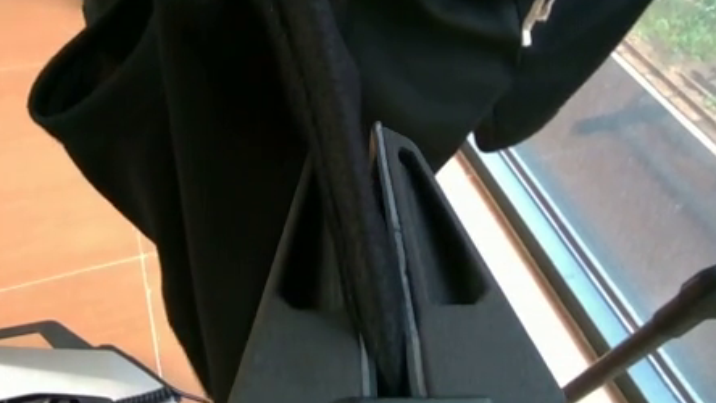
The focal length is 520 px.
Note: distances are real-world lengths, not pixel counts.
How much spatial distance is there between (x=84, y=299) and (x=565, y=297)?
1139 mm

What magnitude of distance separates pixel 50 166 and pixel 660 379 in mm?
1592

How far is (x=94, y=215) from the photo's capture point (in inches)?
50.57

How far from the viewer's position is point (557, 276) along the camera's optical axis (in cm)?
133.1

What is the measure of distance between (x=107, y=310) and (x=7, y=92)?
0.827 metres

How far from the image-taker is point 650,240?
125.7cm

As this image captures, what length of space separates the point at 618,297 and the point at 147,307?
3.653 feet

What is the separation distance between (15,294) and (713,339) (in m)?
1.553

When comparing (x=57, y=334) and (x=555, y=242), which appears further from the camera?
(x=555, y=242)

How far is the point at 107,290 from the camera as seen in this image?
1.175m

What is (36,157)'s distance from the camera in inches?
53.54

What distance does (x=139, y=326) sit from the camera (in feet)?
3.749

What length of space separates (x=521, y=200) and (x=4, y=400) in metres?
1.235

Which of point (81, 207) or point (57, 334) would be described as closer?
point (57, 334)

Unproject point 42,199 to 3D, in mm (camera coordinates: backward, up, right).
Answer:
(-1286, 5, -812)

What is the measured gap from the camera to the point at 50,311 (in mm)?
1124

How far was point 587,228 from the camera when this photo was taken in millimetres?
1394

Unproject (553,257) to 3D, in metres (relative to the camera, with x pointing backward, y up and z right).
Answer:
(-1.349, -0.138, 0.494)

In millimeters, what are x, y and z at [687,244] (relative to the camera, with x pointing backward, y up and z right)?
(-1175, -91, 717)

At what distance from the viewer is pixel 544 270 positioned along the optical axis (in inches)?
53.63
